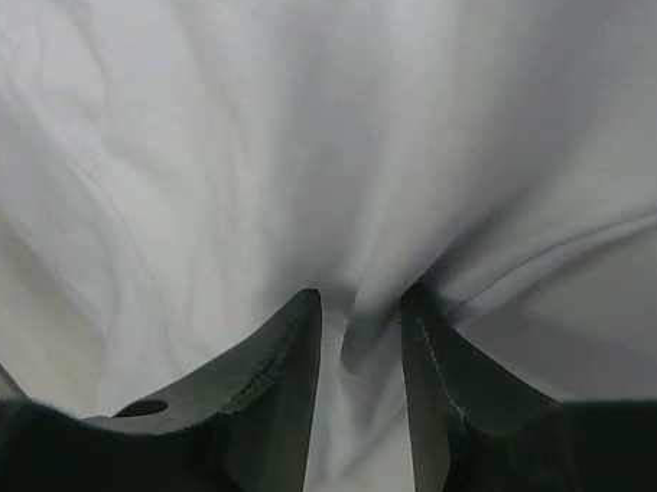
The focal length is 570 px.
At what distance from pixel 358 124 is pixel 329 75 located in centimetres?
1.3

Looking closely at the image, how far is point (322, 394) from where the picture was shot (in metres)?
0.18

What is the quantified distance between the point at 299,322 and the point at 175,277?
0.10m

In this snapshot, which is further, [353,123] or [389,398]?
[389,398]

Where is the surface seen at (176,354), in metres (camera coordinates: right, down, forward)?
(-0.056, 0.041, 0.221)

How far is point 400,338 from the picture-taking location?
0.15m

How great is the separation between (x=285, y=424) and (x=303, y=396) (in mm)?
20

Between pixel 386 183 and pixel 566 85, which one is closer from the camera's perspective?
pixel 566 85

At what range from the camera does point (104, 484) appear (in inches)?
1.74

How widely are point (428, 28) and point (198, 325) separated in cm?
13.2

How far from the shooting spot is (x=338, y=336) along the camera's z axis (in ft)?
0.54

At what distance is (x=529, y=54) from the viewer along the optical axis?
10.2cm

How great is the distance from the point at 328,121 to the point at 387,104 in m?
0.02

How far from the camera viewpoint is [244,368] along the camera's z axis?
9.4 centimetres

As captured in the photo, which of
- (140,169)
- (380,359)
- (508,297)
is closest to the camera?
(508,297)

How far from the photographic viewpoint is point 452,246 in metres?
0.13

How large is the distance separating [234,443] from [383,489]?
0.14m

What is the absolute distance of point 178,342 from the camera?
0.22 m

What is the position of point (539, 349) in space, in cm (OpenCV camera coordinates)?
(4.9, 2.4, 12.9)

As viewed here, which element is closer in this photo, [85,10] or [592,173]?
[592,173]

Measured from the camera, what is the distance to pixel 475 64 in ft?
0.36

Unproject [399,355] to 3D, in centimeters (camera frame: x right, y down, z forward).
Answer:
(1.9, 3.0, 15.5)

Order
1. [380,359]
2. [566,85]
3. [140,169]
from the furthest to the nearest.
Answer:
1. [140,169]
2. [380,359]
3. [566,85]
